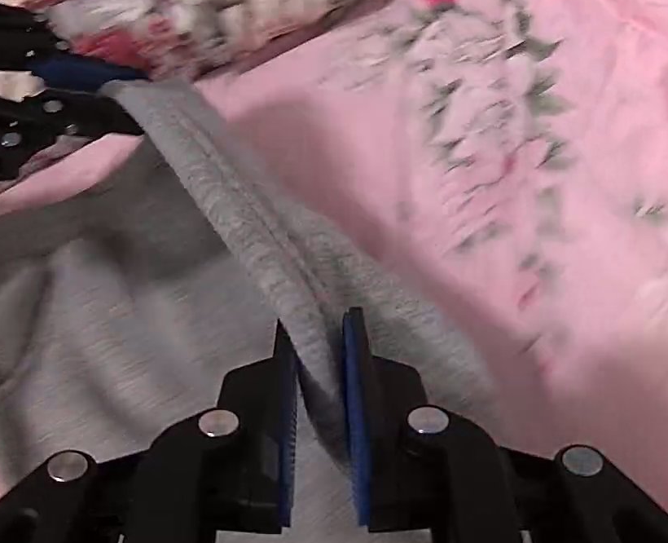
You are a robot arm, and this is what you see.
Is point (189, 28) less than 0.2 metres out from the lens?
a. No
b. Yes
a
How much farther than point (284, 403) is point (156, 214) from the camera?
a. 0.652 metres
b. 0.122 metres
c. 0.373 metres
d. 0.214 metres
d
What's the z-distance of point (522, 352) from the camera?
a. 0.253 metres
b. 0.491 metres
a
please estimate depth for point (202, 273)
a. 0.799 metres
b. 0.478 metres
c. 0.286 metres
c
What's the depth to point (526, 308)?
a. 0.262 metres
b. 0.163 metres
c. 0.421 metres
a
Tell me the distance between the camera and point (533, 151).
a. 0.603 metres
b. 0.296 metres
b
How far does point (522, 352) sit from point (189, 28)?
a. 0.567 metres
b. 0.308 metres
b
